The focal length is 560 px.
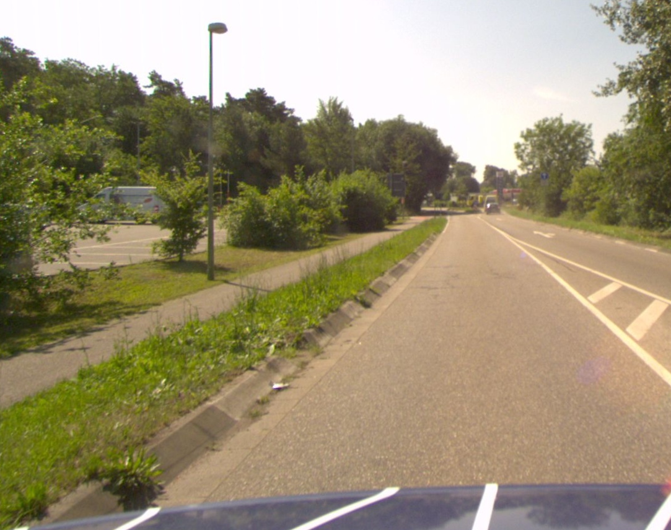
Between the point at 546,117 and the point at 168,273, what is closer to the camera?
the point at 168,273

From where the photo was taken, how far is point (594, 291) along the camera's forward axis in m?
9.34

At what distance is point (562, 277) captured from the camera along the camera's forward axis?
36.8 feet

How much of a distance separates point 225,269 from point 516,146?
4346 cm

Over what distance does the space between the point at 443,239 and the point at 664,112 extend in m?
10.6

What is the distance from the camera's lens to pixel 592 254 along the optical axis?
15614 millimetres

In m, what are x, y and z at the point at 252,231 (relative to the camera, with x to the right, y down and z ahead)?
(-2.95, -1.39, 24.54)

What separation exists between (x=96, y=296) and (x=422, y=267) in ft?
23.4

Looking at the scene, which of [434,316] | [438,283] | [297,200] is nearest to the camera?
[434,316]

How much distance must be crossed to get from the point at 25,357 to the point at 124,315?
2903mm

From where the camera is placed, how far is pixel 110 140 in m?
12.8

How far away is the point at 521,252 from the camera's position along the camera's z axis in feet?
56.0

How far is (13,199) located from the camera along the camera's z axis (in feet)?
38.4

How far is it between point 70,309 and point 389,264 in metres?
6.36

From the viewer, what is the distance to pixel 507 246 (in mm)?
19473

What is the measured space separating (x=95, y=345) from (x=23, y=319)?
3337mm

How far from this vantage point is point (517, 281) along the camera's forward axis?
11.1m

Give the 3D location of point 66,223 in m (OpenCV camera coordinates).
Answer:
(-5.06, -0.92, 13.25)

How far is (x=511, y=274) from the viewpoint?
40.0 feet

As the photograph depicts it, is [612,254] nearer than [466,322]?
No

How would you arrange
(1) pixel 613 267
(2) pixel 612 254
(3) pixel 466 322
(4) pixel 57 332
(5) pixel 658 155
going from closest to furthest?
(3) pixel 466 322, (4) pixel 57 332, (1) pixel 613 267, (2) pixel 612 254, (5) pixel 658 155

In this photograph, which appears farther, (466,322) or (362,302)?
(362,302)

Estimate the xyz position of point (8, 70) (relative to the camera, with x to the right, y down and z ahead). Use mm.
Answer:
(-33965, -21755, 72309)
